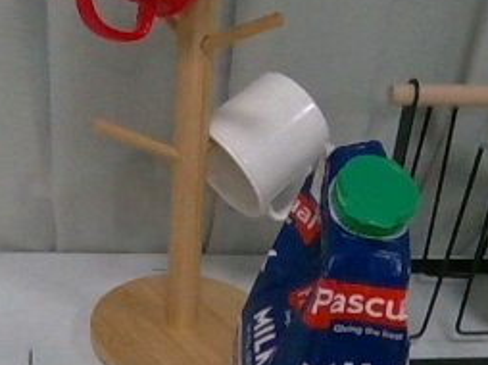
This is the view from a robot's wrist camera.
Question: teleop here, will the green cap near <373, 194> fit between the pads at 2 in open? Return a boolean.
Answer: true

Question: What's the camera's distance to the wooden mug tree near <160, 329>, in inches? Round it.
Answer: 21 in

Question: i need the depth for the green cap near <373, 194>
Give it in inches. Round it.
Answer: 11 in

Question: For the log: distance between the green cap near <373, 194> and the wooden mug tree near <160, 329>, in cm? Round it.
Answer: 27 cm

